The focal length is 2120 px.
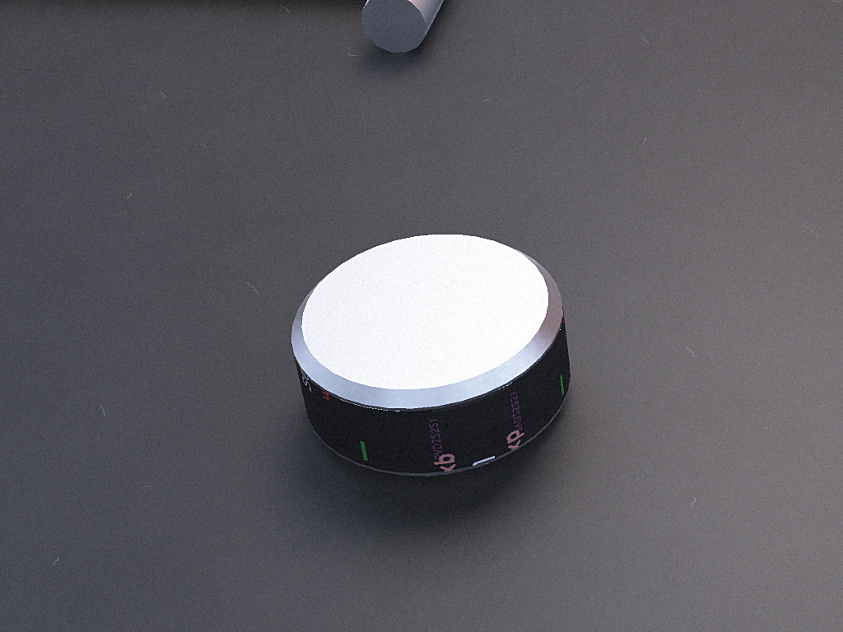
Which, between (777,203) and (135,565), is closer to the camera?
(135,565)

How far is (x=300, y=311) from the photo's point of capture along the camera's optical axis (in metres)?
0.668

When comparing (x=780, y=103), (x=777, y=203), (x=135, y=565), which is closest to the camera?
(x=135, y=565)

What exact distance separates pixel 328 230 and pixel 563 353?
0.444 feet

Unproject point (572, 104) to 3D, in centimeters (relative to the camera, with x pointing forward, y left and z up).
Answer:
(80.1, -5.7, 8.0)

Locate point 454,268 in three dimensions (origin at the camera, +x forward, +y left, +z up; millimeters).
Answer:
(671, -11, 15)

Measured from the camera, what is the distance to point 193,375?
70.3cm

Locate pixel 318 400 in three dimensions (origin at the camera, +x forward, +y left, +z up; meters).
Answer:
(0.648, 0.032, -0.026)

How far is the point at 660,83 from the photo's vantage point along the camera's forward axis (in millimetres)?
804

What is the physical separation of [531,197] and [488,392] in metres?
0.146

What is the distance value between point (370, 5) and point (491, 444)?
0.258 m

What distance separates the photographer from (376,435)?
25.11 inches

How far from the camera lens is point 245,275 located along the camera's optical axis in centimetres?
74.3

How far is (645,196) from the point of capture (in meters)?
0.749

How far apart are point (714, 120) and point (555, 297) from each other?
0.155 meters

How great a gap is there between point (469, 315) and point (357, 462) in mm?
57

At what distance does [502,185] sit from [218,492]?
175mm

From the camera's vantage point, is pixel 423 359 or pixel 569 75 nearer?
pixel 423 359

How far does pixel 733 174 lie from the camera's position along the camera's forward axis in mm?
751

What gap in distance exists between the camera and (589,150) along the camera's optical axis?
0.776 meters

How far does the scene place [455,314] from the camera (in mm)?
653

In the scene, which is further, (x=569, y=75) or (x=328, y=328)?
(x=569, y=75)

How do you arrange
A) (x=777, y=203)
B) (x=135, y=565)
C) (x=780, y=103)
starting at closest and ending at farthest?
(x=135, y=565)
(x=777, y=203)
(x=780, y=103)
